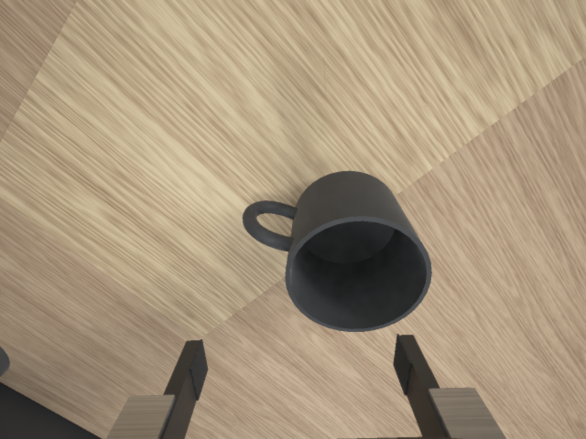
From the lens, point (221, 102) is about 22.1 cm away.
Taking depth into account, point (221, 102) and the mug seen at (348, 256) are 16.4 cm apart.
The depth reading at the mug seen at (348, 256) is 26.9 cm.
